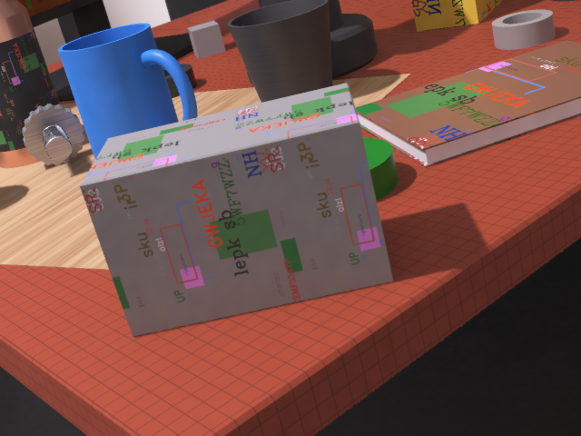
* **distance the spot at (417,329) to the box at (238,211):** 9.5 centimetres
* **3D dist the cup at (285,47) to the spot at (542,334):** 125.3 centimetres
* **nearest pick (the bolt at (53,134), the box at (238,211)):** The box
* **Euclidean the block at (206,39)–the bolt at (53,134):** 34.3 centimetres
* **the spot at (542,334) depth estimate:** 174.5 centimetres
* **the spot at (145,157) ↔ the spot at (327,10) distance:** 32.3 centimetres
